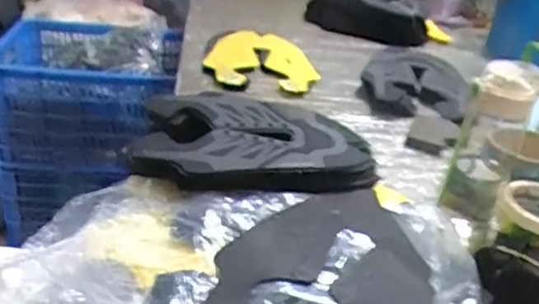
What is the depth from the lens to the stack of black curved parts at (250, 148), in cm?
76.5
